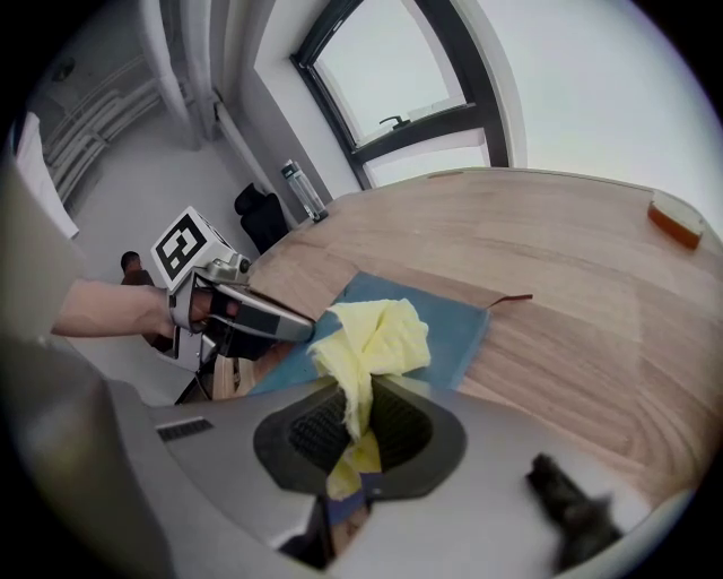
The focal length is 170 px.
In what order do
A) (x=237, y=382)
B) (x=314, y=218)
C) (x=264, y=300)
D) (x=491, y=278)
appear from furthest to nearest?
1. (x=314, y=218)
2. (x=237, y=382)
3. (x=264, y=300)
4. (x=491, y=278)

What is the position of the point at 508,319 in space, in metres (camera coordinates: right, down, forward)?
(0.109, 0.023, 0.105)

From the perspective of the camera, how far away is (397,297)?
0.158 m

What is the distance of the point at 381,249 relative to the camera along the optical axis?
0.260 meters

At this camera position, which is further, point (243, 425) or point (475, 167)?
point (475, 167)

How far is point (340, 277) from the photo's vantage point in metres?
0.256

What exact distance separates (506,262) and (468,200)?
0.182 meters

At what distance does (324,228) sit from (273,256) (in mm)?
250

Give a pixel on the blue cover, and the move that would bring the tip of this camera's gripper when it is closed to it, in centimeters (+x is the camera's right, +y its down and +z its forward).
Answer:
(446,328), offset (6.7, -2.4, 0.9)

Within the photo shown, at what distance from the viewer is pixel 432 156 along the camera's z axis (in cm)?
72.7

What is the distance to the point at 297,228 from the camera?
2.538 feet

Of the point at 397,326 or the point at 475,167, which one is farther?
the point at 475,167

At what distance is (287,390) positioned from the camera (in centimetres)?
7.3

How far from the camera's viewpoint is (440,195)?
321mm

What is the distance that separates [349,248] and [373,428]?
28.4 cm

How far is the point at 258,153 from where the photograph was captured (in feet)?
3.759

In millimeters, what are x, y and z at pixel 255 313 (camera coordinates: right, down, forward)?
(-100, 23, 142)

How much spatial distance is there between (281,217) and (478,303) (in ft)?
4.953
